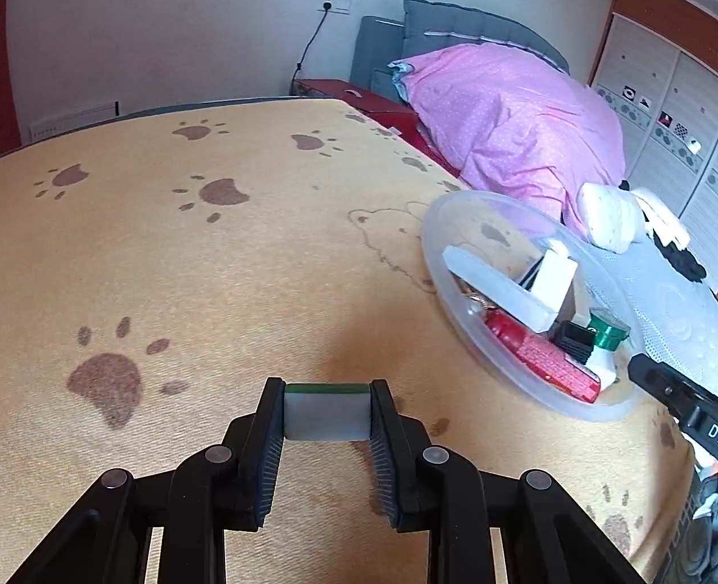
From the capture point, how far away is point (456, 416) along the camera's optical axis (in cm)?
17.9

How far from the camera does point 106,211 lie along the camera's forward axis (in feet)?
0.703

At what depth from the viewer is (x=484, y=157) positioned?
1.090 meters

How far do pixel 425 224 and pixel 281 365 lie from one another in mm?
137

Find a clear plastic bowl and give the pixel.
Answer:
(443, 230)

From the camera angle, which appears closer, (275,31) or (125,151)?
(125,151)

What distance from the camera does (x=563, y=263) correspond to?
21.8cm

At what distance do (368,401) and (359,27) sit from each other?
5.901 ft

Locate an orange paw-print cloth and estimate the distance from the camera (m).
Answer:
(96,265), 0.180 m

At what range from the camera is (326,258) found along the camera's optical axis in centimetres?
23.8

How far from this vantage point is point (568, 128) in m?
0.991

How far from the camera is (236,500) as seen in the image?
0.064m

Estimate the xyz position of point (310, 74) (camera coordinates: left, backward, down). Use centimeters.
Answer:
(20.3, -139.5, -101.9)

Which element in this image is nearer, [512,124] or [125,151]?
[125,151]

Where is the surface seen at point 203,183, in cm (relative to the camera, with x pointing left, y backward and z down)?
(12.9, -26.3, -9.2)

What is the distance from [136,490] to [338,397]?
6.9cm

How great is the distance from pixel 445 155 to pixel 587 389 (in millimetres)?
1237

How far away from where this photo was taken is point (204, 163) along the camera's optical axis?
0.286 metres

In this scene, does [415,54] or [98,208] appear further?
[415,54]
